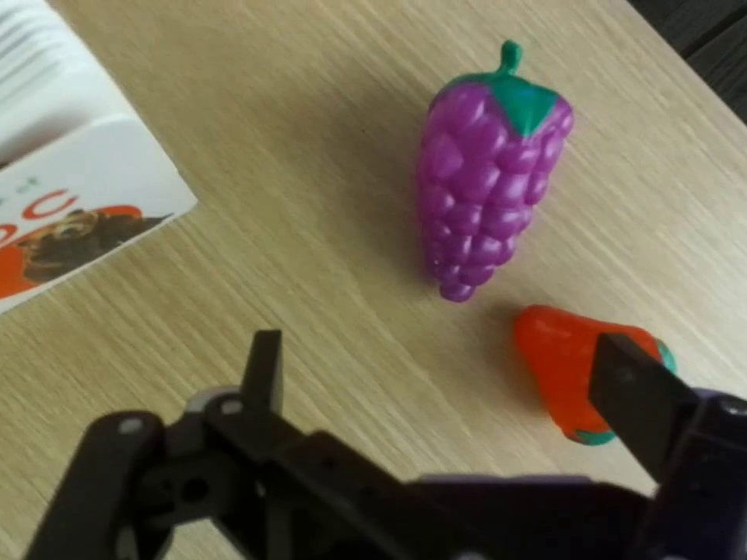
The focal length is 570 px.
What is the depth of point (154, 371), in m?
0.209
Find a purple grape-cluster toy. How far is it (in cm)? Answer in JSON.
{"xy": [498, 127], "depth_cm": 17.6}
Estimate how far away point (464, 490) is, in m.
0.093
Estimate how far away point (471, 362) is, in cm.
21.8
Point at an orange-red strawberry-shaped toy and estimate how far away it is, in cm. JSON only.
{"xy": [556, 333], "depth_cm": 20.1}
